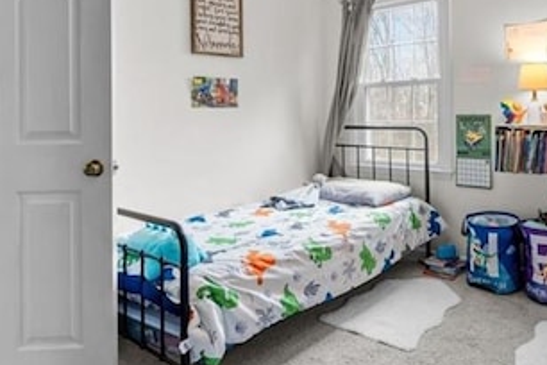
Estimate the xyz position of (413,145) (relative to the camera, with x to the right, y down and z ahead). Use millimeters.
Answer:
(1185, -307, 3840)

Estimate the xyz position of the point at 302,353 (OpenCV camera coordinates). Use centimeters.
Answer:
(18, 84, 255)

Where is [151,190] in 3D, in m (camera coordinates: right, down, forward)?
(-0.77, 0.03, 3.36)

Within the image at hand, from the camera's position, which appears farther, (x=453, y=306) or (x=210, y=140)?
(x=210, y=140)

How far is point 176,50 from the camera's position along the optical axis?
11.1 ft

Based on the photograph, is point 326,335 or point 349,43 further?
point 349,43

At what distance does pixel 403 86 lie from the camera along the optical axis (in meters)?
3.85

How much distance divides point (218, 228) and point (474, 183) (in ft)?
6.14

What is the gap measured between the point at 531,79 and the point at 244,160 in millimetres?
2227

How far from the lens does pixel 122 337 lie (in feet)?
8.51

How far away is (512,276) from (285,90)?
7.62 ft

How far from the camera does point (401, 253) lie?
325 cm

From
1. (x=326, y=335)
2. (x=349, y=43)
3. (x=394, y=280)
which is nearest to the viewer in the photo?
(x=326, y=335)

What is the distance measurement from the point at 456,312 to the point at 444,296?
233 mm

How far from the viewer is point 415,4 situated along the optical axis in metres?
3.66

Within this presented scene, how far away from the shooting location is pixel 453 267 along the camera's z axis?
338cm

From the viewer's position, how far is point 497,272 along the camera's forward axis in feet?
9.81

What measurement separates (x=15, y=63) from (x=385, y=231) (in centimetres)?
218

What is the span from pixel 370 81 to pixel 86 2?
261 centimetres

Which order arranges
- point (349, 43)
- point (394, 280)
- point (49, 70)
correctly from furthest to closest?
point (349, 43) > point (394, 280) > point (49, 70)

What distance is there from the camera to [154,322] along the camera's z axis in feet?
7.60

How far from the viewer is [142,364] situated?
2531mm
